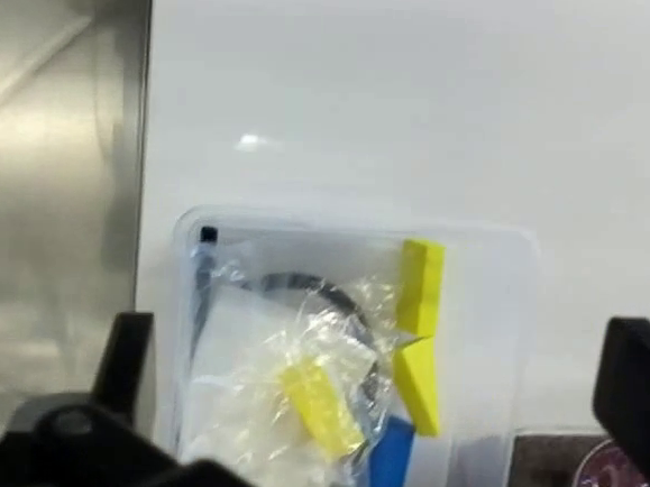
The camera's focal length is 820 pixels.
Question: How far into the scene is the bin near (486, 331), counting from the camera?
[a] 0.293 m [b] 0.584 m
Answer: [b]

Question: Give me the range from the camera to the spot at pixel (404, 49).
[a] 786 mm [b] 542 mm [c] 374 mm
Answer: [b]

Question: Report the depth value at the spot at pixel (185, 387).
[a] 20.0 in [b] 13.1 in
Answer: [a]

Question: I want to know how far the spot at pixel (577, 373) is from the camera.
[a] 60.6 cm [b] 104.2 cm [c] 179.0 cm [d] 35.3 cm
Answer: [a]

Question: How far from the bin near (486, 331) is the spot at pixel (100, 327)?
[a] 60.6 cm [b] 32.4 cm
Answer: [b]

